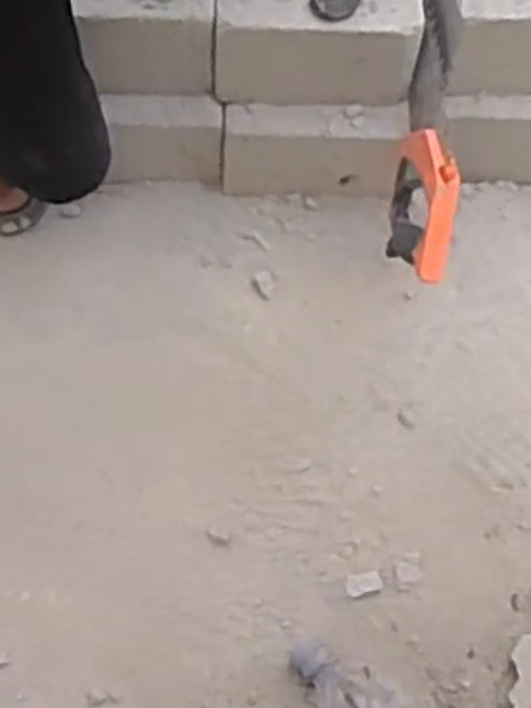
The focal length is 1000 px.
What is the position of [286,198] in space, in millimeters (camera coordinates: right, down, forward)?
(23, -175, 1144)

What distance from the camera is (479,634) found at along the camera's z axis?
35.26 inches

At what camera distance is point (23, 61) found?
2.406 feet

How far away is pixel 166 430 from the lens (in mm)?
965

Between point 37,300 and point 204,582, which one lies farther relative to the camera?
point 37,300

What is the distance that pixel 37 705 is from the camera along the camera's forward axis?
0.837 meters

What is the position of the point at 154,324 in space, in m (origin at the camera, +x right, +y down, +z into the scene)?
(-0.114, -0.029, 1.030)

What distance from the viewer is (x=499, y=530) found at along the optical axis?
3.115ft

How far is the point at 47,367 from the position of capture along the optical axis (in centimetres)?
98.6

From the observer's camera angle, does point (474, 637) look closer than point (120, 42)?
Yes

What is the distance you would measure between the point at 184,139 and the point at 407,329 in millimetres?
316

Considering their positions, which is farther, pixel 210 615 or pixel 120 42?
pixel 120 42

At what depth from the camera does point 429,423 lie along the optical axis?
100.1 centimetres

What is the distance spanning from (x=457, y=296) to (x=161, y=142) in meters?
0.362

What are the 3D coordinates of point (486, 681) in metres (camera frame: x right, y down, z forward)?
(0.193, 0.286, 0.873)

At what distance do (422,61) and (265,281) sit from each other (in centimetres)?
28.0

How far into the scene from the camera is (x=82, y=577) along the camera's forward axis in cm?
88.8

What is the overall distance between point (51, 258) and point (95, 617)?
39.5 cm

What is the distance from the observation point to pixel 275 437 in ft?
3.199

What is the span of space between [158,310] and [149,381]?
8.9cm

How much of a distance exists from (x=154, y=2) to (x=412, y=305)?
40.6 cm
